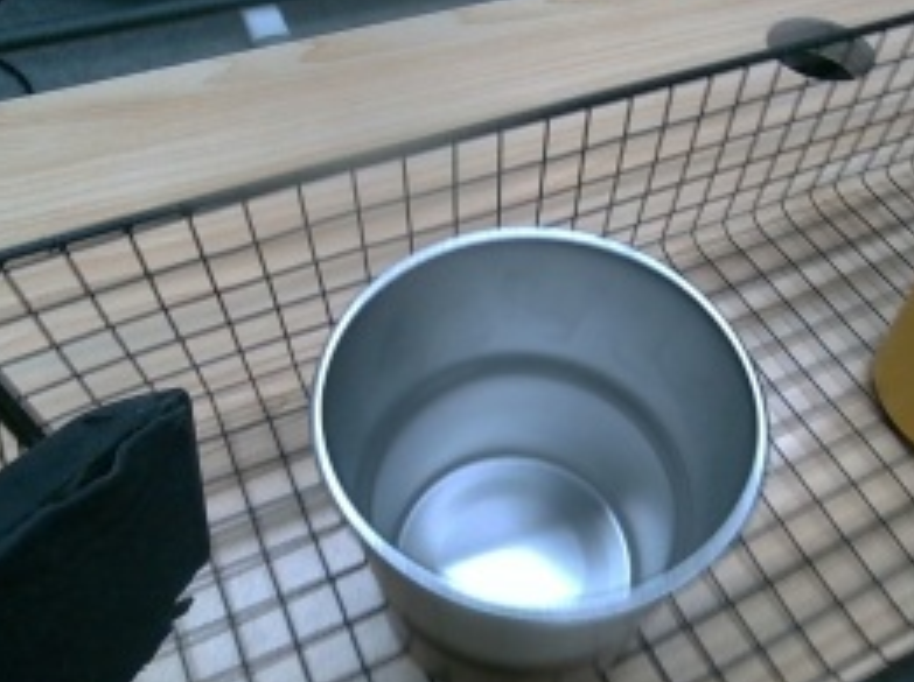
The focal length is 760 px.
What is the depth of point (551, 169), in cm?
28.8
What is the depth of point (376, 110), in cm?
30.3
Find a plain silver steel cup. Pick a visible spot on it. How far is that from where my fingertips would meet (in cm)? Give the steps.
Where the fingertips would meet: pixel (566, 414), depth ≈ 11.2 cm
Plain silver steel cup: pixel (541, 449), depth ≈ 20.6 cm
Ahead = object depth − fingertip depth = 20.6 − 11.2 = 9.4 cm
Right of the fingertips ≈ 0.2 cm
Down from the fingertips ≈ 1.5 cm
Straight-line distance = √(ahead² + right² + down²) = √(9.4² + 0.2² + 1.5²) = 9.5 cm
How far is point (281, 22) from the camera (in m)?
1.378
